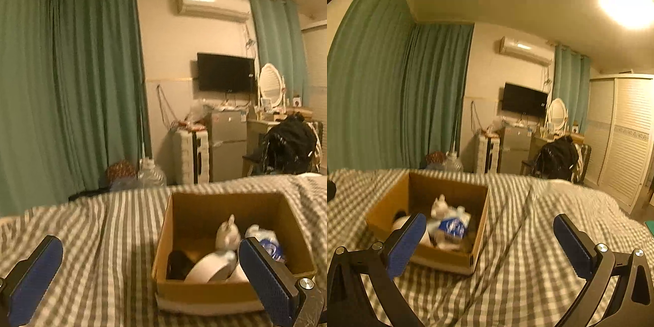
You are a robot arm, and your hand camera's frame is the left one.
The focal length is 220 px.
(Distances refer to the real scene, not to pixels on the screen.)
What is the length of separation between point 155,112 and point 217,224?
6.500 ft

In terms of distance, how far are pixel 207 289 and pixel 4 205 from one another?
1085 mm

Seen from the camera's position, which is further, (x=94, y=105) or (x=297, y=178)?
(x=94, y=105)

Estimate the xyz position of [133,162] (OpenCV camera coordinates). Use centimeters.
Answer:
(-33.3, -1.4, 241.9)

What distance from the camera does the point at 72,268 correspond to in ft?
0.97

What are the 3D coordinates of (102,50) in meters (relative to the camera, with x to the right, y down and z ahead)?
(-0.636, -1.230, 2.035)

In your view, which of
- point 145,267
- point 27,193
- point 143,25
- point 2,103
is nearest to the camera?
point 145,267

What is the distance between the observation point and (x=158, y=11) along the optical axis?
6.540 feet

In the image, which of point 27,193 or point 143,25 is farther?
point 143,25

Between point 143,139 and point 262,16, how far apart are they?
2.29 meters

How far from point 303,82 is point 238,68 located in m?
1.13

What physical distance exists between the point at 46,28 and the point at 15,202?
1.78m

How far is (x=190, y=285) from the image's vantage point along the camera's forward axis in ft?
0.72

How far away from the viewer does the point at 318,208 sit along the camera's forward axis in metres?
0.41

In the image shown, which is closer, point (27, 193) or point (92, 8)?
point (27, 193)

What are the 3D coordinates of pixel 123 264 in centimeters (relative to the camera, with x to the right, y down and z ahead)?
(-7.1, 17.8, 34.6)

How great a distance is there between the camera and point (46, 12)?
5.211 feet

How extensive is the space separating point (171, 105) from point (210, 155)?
699mm

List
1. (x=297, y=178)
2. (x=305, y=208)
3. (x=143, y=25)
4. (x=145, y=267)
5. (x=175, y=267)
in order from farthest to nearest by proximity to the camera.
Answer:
(x=143, y=25) → (x=297, y=178) → (x=305, y=208) → (x=145, y=267) → (x=175, y=267)

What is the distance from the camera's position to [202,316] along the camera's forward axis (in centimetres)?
26.4

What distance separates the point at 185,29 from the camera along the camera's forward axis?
2.08m

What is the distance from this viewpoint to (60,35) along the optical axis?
1.82 m

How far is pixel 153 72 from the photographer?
85.36 inches
